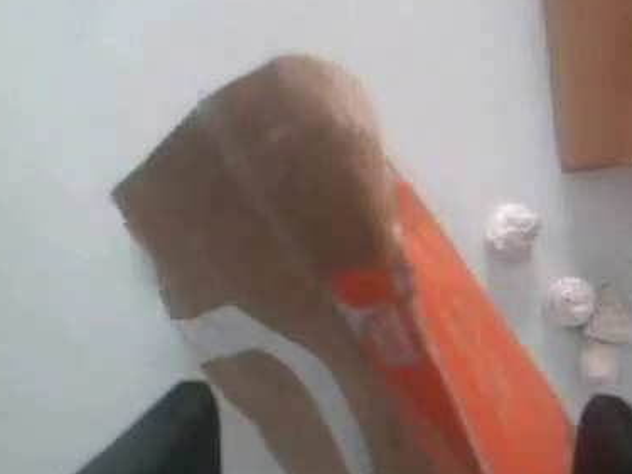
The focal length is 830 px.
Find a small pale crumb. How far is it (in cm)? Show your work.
Pixel: (572, 297)
Opposite edges: (545, 301), (594, 301)
Size in pixels = 594 − 545 = 49 px
Actual size ≈ 1.7 cm
Distance = focal length × actual size ÷ size in pixels = 830 × 1.7 ÷ 49 = 28.8 cm
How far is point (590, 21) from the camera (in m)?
0.261
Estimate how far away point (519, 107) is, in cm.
29.1
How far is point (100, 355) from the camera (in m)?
0.254
